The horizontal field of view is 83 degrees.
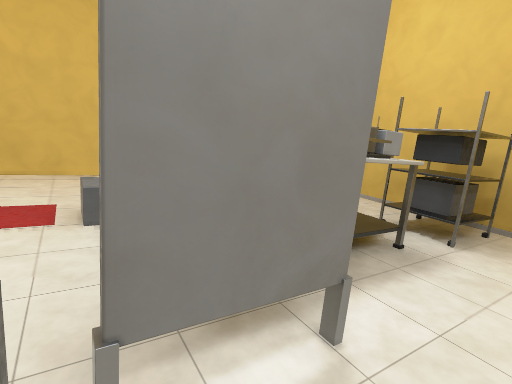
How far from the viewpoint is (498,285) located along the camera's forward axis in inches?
86.42

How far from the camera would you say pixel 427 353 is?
1.375m

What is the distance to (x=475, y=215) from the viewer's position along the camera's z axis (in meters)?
3.431

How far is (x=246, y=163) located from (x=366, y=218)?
2379 millimetres

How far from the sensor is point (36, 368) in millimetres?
1091

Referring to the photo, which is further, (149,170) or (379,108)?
(379,108)

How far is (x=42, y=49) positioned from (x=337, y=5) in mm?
5122

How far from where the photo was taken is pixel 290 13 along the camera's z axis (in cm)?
88.9

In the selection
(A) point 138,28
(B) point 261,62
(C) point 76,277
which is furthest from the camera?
(C) point 76,277

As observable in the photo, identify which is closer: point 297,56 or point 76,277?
point 297,56

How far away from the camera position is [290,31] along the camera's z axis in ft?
2.958

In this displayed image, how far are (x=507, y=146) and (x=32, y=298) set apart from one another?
16.158ft

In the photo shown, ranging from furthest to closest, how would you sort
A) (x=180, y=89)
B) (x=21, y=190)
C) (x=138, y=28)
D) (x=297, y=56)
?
1. (x=21, y=190)
2. (x=297, y=56)
3. (x=180, y=89)
4. (x=138, y=28)

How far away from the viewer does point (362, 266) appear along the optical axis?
7.569 ft

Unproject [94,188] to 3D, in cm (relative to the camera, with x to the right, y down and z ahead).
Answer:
(-144.0, -3.1, 258.4)

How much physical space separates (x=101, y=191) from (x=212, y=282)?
0.440 m

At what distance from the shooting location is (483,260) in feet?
8.868

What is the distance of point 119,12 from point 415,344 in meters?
1.774

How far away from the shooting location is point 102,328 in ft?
2.579

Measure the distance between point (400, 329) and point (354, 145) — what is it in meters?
1.057

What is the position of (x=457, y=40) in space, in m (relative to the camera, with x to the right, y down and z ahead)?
(2.818, -2.119, 4.054)

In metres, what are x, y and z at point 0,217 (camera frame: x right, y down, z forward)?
(-2.303, 0.230, 2.612)

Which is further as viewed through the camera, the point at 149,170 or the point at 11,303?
the point at 11,303
